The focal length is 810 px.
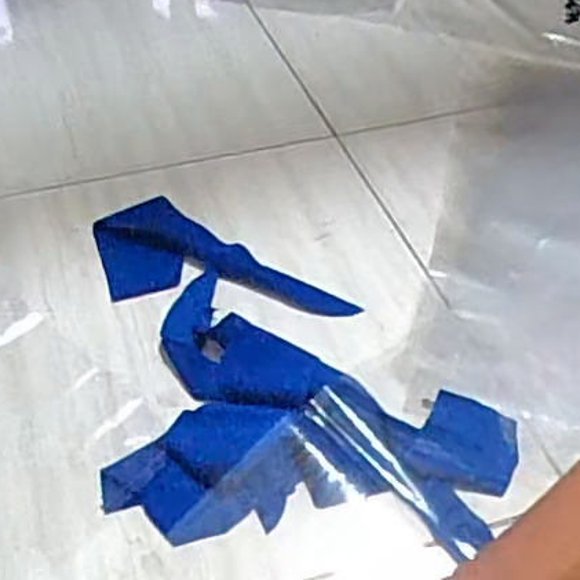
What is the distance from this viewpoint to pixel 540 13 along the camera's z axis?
883 mm

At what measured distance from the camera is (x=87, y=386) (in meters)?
0.525

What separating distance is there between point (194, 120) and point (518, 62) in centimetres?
31.8

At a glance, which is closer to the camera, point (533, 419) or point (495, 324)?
point (533, 419)

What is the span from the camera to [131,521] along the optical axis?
1.493ft

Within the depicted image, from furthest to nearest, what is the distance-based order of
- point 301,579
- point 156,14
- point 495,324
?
point 156,14, point 495,324, point 301,579

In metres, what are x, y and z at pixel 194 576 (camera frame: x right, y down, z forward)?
(-0.052, 0.158, 0.436)

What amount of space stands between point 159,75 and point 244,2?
0.530 ft

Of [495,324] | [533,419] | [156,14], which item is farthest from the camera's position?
[156,14]

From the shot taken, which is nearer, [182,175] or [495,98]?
[182,175]

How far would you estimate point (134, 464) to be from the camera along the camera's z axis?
0.478m

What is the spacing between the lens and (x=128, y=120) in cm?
77.8

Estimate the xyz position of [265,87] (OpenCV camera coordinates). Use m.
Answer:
(-0.025, -0.200, 0.823)

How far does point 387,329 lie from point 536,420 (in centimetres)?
11.6

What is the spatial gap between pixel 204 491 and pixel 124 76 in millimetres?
476

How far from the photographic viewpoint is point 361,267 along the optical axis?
608 millimetres

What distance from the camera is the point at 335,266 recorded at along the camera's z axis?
61.0 centimetres

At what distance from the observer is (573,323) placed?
571 millimetres

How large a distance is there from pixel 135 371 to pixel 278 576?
0.171m

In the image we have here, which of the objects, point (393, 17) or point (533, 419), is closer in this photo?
point (533, 419)

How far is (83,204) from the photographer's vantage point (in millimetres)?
644

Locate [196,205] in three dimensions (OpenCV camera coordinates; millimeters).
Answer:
(-75, -66, 651)

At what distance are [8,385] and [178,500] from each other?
0.489 feet
